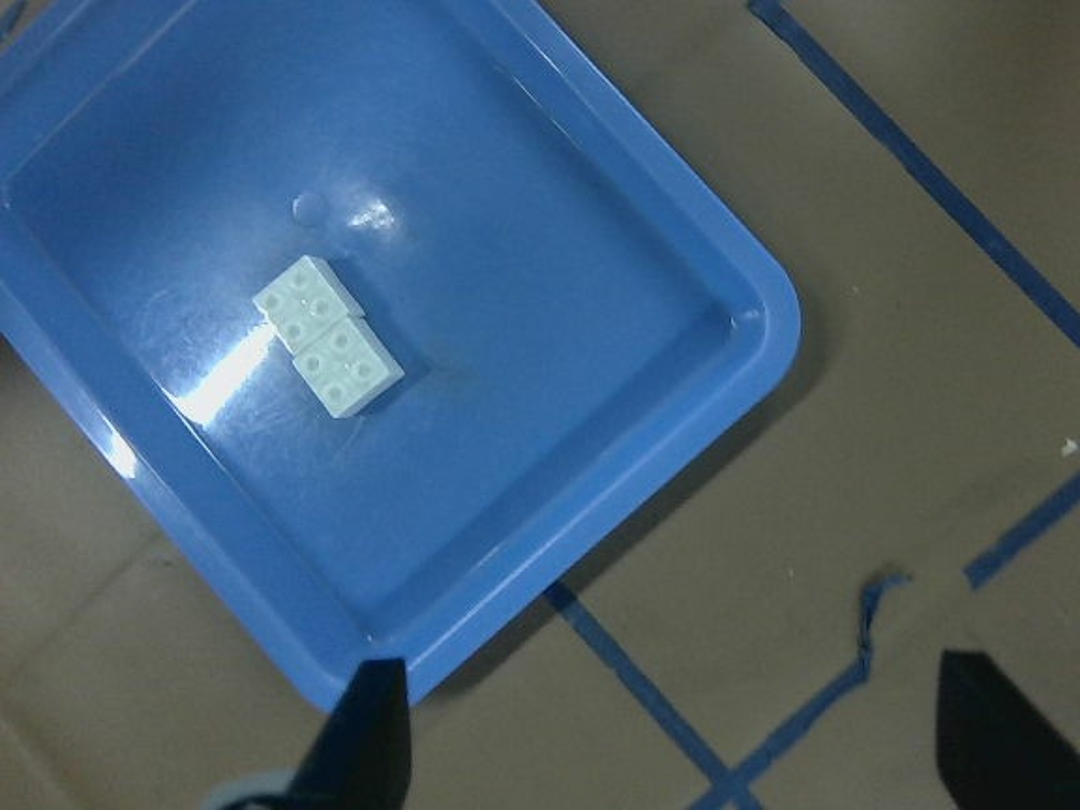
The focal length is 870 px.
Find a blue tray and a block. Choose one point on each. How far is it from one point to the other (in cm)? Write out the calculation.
Blue tray: at (582, 314), depth ≈ 38.5 cm
Block: at (347, 368), depth ≈ 37.5 cm
Difference in the image plane ≈ 10.3 cm
Depth difference = 38.5 - 37.5 = 1.0 cm
Distance = sqrt(difference in the image plane^2 + depth difference^2) = sqrt(10.3^2 + 1.0^2) = 10.3 cm
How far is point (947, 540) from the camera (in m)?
0.37
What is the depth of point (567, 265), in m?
0.39
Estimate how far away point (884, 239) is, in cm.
37.3
